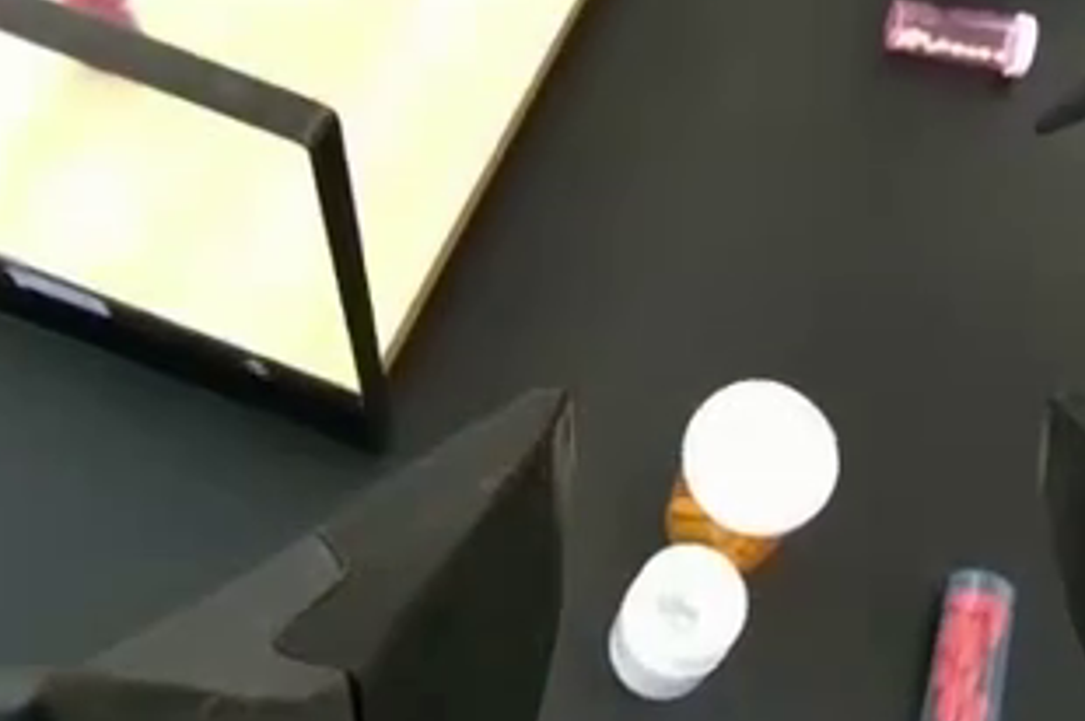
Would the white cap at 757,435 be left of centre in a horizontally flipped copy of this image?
Yes.

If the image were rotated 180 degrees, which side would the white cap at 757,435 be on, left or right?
Left.

